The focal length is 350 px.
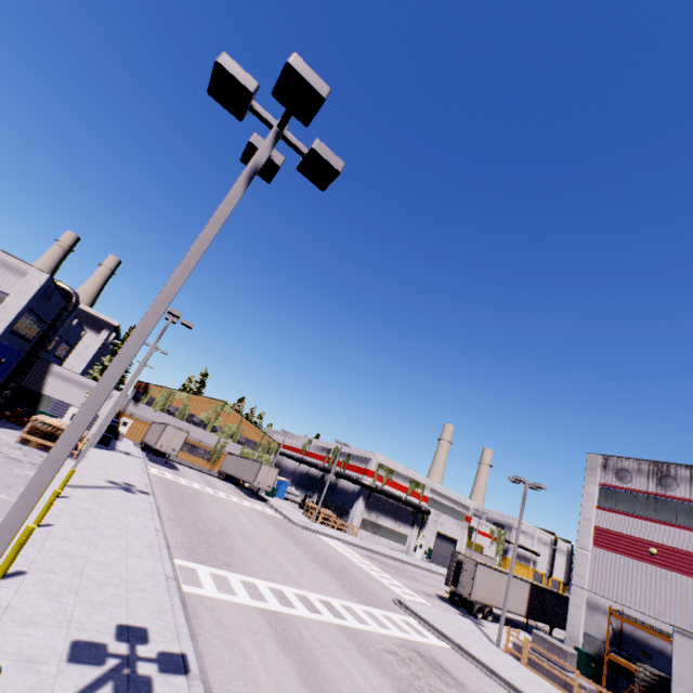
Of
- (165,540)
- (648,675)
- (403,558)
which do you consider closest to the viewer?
(165,540)

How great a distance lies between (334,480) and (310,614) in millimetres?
40900

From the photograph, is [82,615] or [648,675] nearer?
[82,615]

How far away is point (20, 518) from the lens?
366 centimetres

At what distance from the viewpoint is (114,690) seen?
6469 mm

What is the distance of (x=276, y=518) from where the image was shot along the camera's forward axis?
35312 millimetres

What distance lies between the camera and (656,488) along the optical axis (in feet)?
81.5

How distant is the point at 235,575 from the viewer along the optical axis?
1538 cm

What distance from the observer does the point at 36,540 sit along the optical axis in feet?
34.8

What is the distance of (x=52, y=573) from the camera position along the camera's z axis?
9.30m

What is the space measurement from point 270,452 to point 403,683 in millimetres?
49587

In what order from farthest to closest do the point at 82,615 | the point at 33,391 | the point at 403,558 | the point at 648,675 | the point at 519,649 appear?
the point at 403,558 → the point at 33,391 → the point at 519,649 → the point at 648,675 → the point at 82,615

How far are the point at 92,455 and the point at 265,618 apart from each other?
21.7 meters

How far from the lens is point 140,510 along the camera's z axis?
17906mm

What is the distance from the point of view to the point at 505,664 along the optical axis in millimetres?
18016

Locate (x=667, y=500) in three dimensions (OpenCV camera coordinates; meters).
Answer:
(22.40, 10.76, 24.17)

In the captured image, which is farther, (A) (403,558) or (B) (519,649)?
(A) (403,558)

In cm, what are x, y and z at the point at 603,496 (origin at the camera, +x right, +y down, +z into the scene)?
(2016, 1175, 2716)

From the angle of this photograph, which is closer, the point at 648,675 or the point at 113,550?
the point at 113,550

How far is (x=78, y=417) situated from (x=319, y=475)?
5795cm

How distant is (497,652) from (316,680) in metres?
15.4

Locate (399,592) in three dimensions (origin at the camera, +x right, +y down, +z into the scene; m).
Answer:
(3.83, 17.97, 25.28)

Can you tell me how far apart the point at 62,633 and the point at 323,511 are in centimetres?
3838
